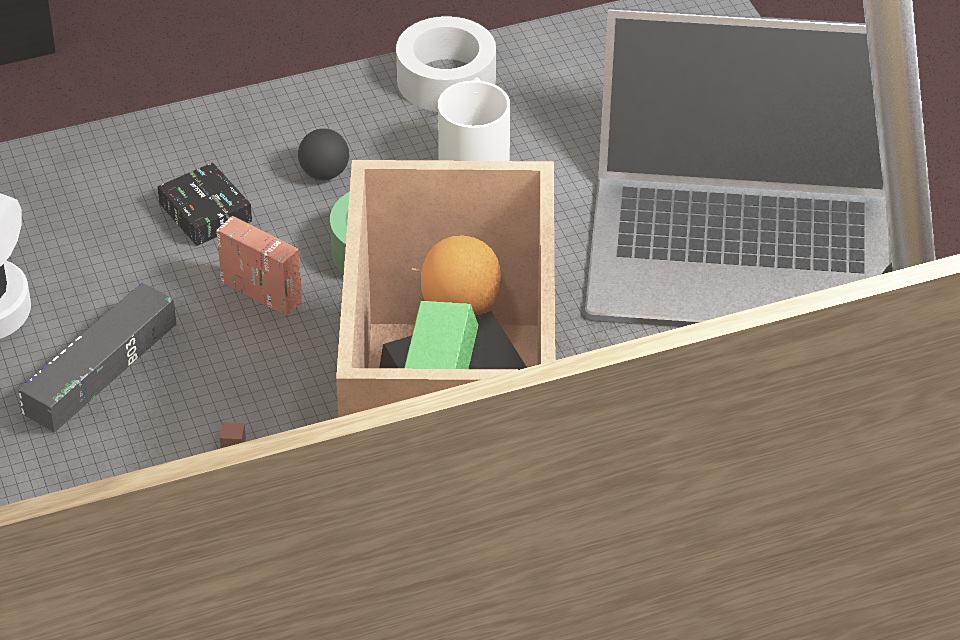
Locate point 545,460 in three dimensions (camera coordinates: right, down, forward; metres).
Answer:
(0.054, 0.117, 2.232)

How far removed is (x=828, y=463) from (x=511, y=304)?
0.52m

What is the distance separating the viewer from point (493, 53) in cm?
305.0

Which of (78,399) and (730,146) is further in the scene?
(730,146)

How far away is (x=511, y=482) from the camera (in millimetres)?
2236

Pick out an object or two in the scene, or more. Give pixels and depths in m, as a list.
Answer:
- box (97,357): 2.724 m
- mug (474,122): 2.981 m

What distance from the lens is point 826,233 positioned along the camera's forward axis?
9.479 feet

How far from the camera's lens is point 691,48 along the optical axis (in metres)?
2.88

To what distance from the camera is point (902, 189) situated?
2492 mm

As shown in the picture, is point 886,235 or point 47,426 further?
point 886,235

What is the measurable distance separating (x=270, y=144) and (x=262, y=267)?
26.3 centimetres

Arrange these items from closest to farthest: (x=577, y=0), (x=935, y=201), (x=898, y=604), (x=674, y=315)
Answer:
1. (x=898, y=604)
2. (x=674, y=315)
3. (x=935, y=201)
4. (x=577, y=0)

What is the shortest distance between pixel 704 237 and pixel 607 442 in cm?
68.3

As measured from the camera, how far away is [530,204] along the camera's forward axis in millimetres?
2684

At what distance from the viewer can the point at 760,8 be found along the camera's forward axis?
15.309 ft

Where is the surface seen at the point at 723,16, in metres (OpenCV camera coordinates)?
(0.260, -0.323, 2.862)

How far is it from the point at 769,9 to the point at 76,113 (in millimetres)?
1206

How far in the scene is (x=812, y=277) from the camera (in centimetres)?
284.3
